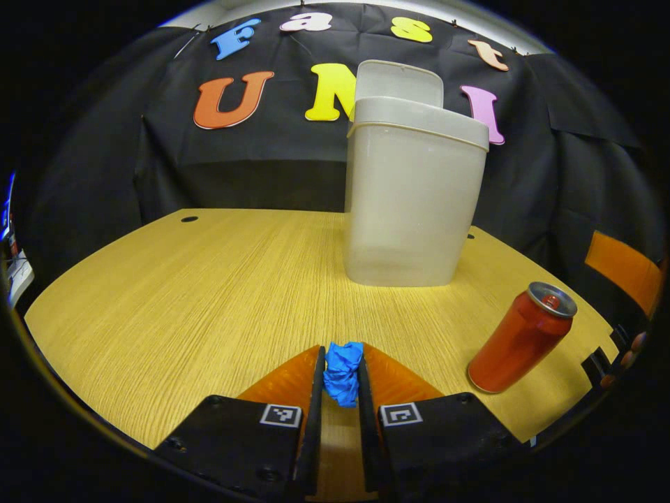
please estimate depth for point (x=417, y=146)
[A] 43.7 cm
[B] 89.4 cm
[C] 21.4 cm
C
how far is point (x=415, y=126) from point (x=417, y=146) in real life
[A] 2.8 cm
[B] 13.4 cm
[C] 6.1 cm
A
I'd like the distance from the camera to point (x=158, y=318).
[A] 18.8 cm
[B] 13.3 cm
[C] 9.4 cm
A
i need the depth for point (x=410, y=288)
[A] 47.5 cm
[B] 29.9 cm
B
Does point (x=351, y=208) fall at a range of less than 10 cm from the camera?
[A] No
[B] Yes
A
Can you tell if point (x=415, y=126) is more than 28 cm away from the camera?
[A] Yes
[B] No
B
